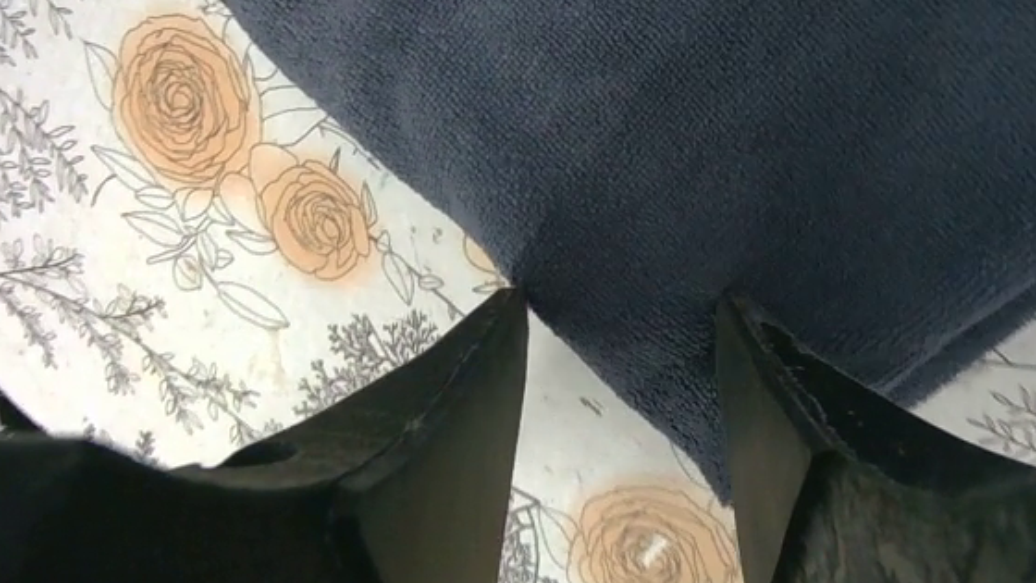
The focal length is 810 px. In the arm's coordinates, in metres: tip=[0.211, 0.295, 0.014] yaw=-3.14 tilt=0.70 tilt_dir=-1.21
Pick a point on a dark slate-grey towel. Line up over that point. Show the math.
Dark slate-grey towel: at (809, 36)
Going straight down, the gripper lands at: (624, 300)
Offset right in the picture ≈ 0.032 m
Offset up in the picture ≈ 0.049 m
Picture right, in the arm's axes = (cos(yaw), sin(yaw)) = (cos(-3.14), sin(-3.14)) = (-1.000, -0.002)
Picture up, in the arm's axes = (-sin(yaw), cos(yaw)) = (0.002, -1.000)
Move = offset right * picture right + offset up * picture up = 0.032 * (-1.000, -0.002) + 0.049 * (0.002, -1.000) = (-0.032, -0.049) m
New position = tip + move = (0.211, 0.295) + (-0.032, -0.049) = (0.179, 0.246) m
Length of the move = sqrt((-0.032)^2 + (-0.049)^2) = 0.059 m
Lined up to begin with (within 0.02 m)? 0.059 >= 0.02, so no
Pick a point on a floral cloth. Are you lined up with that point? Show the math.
Floral cloth: at (161, 248)
Going straight down, the gripper lands at: (624, 300)
Offset right in the picture ≈ -0.119 m
Offset up in the picture ≈ -0.002 m
Picture right, in the arm's axes = (cos(yaw), sin(yaw)) = (cos(-3.14), sin(-3.14)) = (-1.000, -0.002)
Picture up, in the arm's axes = (-sin(yaw), cos(yaw)) = (0.002, -1.000)
Move = offset right * picture right + offset up * picture up = -0.119 * (-1.000, -0.002) + (-0.002) * (0.002, -1.000) = (0.119, 0.002) m
New position = tip + move = (0.211, 0.295) + (0.119, 0.002) = (0.330, 0.297) m
Length of the move = sqrt(0.119^2 + 0.002^2) = 0.119 m
Lined up (within 0.02 m)? 0.119 >= 0.02, so no
